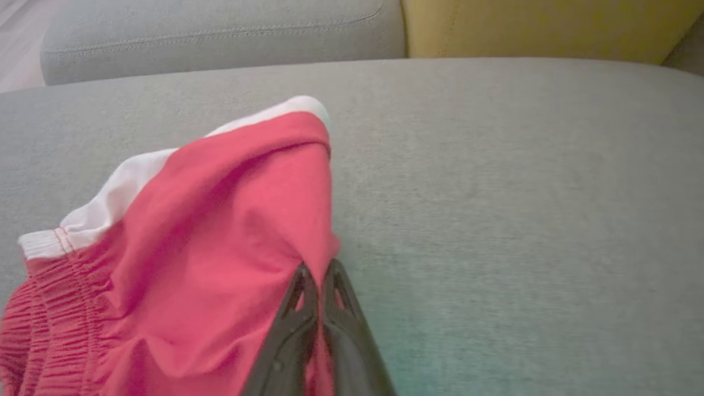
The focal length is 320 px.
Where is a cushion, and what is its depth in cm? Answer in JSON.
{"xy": [164, 29], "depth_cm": 41.8}
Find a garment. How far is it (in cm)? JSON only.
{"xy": [144, 304], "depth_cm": 14.6}
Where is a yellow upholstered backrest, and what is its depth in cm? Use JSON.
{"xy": [613, 23], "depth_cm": 31.8}
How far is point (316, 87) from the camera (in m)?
0.264
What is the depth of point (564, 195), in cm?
18.8
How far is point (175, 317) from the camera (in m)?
0.137
